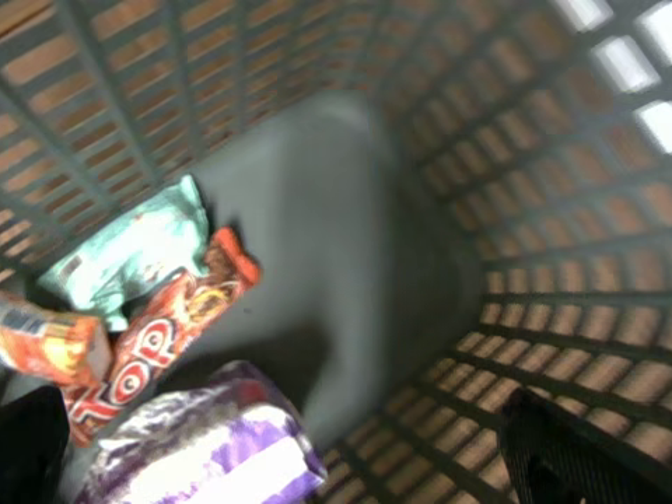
**Question:** Vertically in the image, from the red-orange packet at [163, 339] to the mint-green packet at [130, 252]: up or down?
**Answer:** up

**Question:** Which side should the red-orange packet at [163, 339] be moved toward, right or left in this photo, to come in line with the gripper?
**Answer:** right

**Question:** The gripper should back off from the mint-green packet at [130, 252]; which way should it move sideways?
**Answer:** right

**Question:** Would advancing the gripper 10 cm along its pointing direction leave the fingertips short of the point level with the red-orange packet at [163, 339]?
**Answer:** yep

